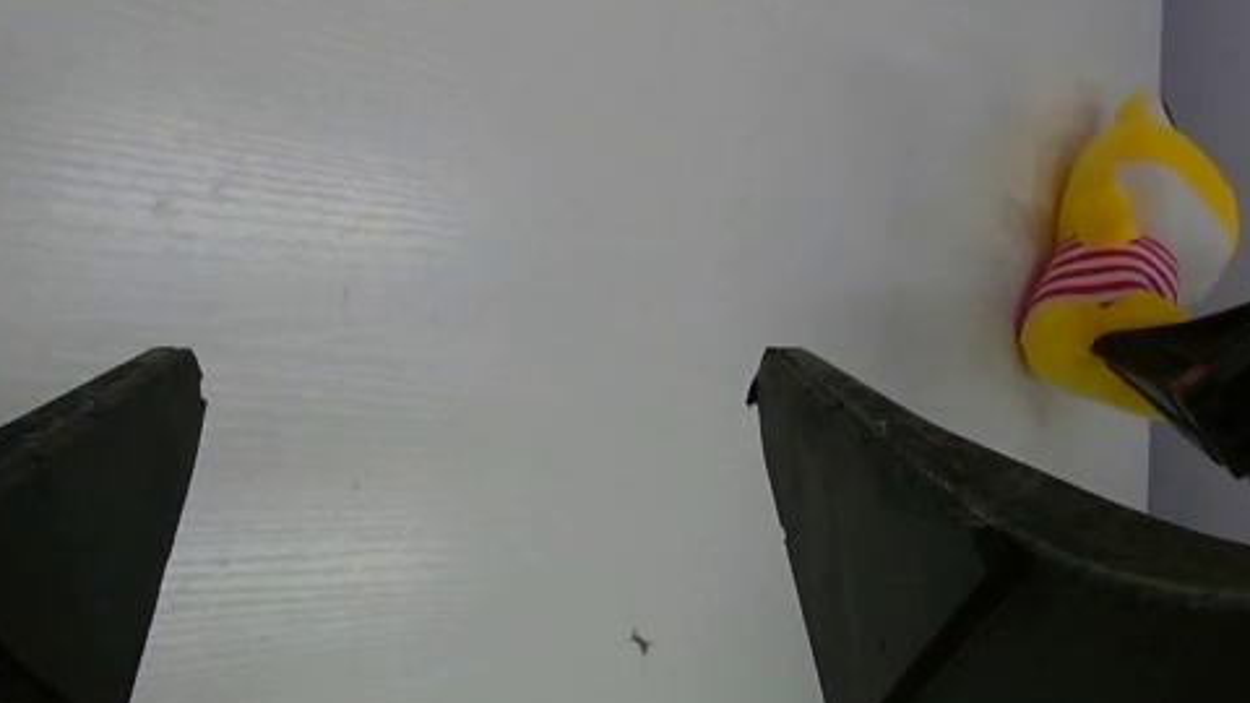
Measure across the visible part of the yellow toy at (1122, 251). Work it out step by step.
Actual size ~ 8.9 cm
Opposite edges: (1059, 222), (1208, 292)
Size in pixels = sqrt((1208 - 1059)**2 + (292 - 222)**2) = 165 px
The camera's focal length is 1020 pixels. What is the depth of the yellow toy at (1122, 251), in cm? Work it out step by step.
Distance = focal length * actual size / size in pixels = 1020 * 8.9 / 165 = 55.0 cm
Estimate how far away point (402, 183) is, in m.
0.315
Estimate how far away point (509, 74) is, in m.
0.344
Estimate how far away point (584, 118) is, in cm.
36.6
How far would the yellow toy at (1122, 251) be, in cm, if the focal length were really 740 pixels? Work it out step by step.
Distance = focal length * actual size / size in pixels = 740 * 8.9 / 165 = 39.9 cm
